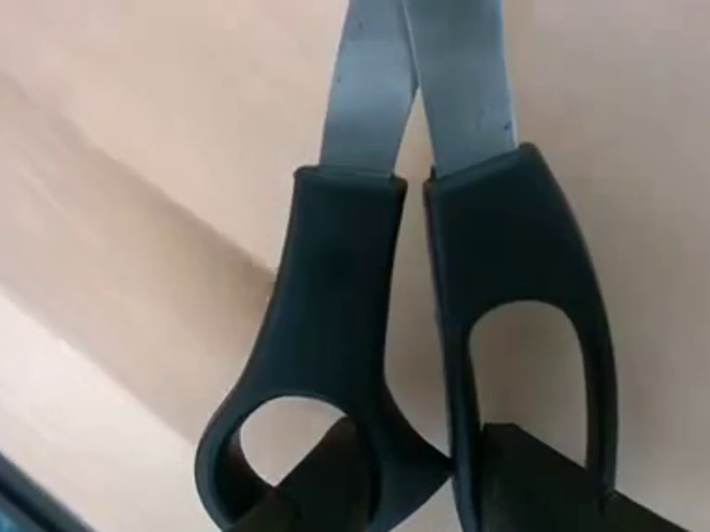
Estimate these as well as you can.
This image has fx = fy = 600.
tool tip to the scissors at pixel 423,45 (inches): 2.5
